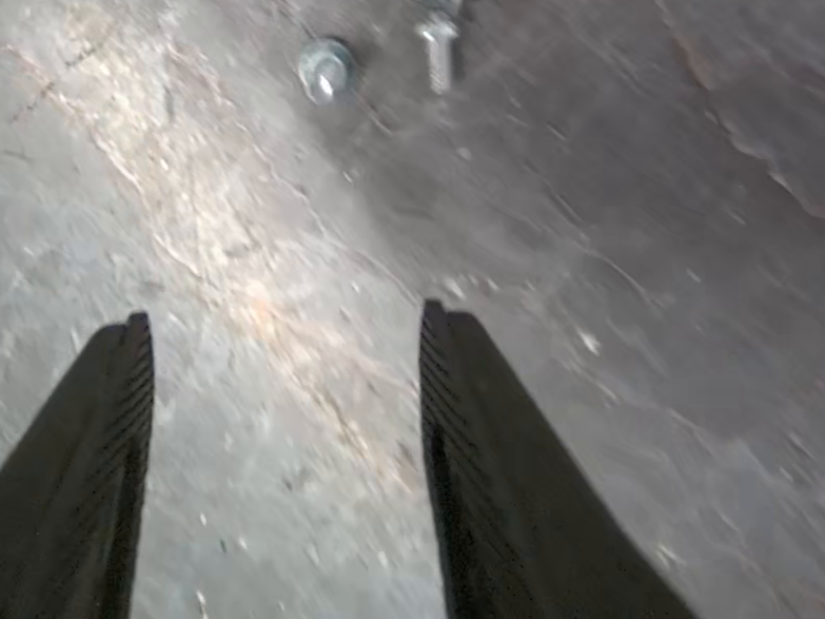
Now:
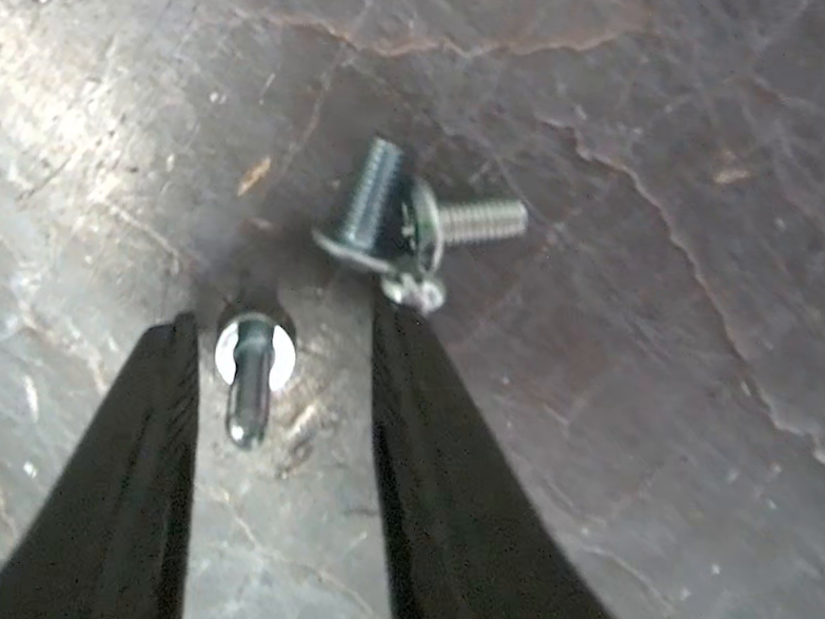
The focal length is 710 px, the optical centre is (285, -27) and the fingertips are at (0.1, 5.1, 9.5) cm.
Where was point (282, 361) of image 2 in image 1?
[346, 78]
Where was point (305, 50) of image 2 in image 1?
out of view
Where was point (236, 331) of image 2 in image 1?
[313, 51]
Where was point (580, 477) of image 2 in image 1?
[578, 188]
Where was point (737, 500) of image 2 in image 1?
[709, 214]
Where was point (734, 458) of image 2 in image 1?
[705, 176]
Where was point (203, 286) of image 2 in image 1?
[293, 22]
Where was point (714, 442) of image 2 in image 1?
[687, 162]
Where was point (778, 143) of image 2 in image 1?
out of view
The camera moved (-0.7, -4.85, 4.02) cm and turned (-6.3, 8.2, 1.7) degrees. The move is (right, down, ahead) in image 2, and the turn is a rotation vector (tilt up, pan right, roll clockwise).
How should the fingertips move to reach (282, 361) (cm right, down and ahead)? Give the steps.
Same point in image 1: (346, 78)
Lens distortion: small
Without the rotation = (346, 78) rotated by (6.3, -8.2, -1.7) degrees = (246, -1)
Disparity in y = -1 - 361 = -362 px
Pixels from centre = -1 - (-27) = 26 px
Depth = (focal length * move down - pixels from centre * move ahead) / disparity = (710 * (-4.85) - 26 * 4.02) / (-362) = (-3443.5 - 104.52) / (-362) = -3548.02 / (-362) = 9.8 cm
Right of the camera: about 0.0 cm
Down from the camera: about 5.0 cm
Offset = (right, down, depth) - fingertips = (0.0, 5.0, 9.8) - (0.1, 5.1, 9.5) = (-0.1, -0.1, 0.3) cm
Between the fingers? yes
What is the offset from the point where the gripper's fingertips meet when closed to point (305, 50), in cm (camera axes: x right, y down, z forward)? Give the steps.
Same point in image 1: out of view, so can't triangulate
Estimated depth: about 9.7 cm
Right of the camera = (x - centre x) * depth / focal length = (305 - 285) * 9.7 / 710 = 0.3 cm
Down from the camera = (y - centre y) * depth / focal length = (50 - (-27)) * 9.7 / 710 = 1.1 cm
Offset = (right, down, depth) - fingertips = (0.3, 1.1, 9.7) - (0.1, 5.1, 9.5) = (0.2, -4.0, 0.2) cm
Between the fingers? no
